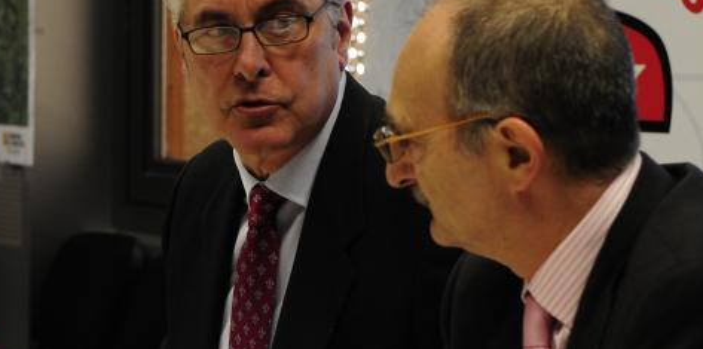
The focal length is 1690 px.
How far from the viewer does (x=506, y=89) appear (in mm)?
1839

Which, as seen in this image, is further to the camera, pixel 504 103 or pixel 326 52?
pixel 326 52

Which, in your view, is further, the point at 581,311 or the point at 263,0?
the point at 263,0

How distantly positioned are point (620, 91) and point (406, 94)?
0.80 feet

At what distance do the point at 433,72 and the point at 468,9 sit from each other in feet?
0.27

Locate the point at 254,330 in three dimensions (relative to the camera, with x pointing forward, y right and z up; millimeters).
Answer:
(2558, -147, -238)

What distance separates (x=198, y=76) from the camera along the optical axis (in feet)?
8.53

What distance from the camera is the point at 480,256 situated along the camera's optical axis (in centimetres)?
210

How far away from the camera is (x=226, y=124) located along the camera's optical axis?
2.56 metres

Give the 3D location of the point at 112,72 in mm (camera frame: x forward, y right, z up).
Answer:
(6316, -901, 387)

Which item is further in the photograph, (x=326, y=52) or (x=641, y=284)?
(x=326, y=52)

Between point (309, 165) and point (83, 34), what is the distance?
12.6ft

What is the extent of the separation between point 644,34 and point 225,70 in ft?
4.93

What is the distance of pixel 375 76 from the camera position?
4.45 m

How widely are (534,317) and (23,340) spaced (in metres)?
4.46

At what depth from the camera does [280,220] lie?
2.62m

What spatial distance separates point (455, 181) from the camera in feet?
6.28

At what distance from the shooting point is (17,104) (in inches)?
244

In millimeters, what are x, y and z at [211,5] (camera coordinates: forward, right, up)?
(2541, -211, 256)

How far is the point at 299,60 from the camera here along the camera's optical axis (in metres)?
2.54

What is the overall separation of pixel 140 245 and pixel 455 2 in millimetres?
3931
